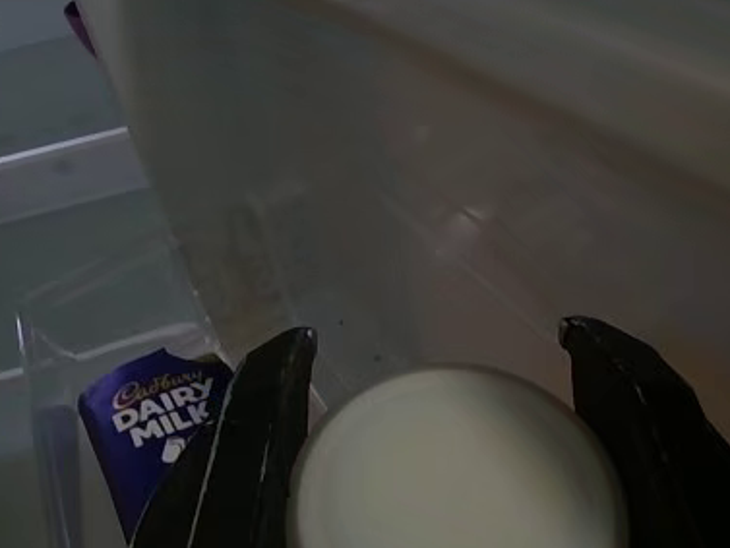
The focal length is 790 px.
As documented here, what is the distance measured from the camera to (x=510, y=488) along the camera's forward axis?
0.08 meters

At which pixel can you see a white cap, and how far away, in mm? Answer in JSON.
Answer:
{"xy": [456, 519], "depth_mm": 80}

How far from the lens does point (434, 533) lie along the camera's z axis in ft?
0.26

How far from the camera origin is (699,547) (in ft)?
0.23

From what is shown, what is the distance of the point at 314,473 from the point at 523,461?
22 mm

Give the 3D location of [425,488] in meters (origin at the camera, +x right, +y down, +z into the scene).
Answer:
(0.006, 0.022, 0.082)

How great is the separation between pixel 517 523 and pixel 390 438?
0.051ft

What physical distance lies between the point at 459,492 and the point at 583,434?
0.01m

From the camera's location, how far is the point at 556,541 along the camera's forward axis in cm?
7.8

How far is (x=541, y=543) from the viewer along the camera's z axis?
3.06 inches

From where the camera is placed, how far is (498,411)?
0.09 meters

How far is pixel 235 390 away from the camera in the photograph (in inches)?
3.58

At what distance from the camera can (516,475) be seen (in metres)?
0.08

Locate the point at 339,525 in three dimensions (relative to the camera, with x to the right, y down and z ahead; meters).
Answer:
(-0.002, 0.024, 0.079)
